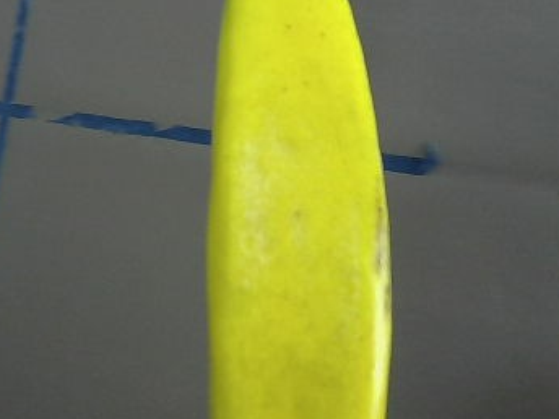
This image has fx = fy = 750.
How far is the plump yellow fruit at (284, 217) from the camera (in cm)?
12.3
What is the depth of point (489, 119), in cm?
42.5
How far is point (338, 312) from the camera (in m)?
0.111
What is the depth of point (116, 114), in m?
0.520
